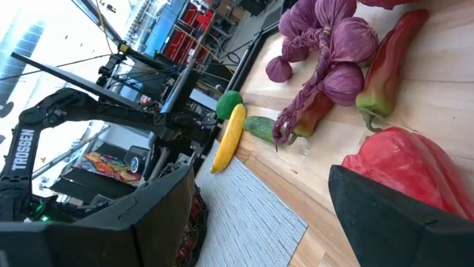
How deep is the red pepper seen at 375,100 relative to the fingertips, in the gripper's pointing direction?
Roughly 12.7cm
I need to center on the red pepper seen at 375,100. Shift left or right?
Right
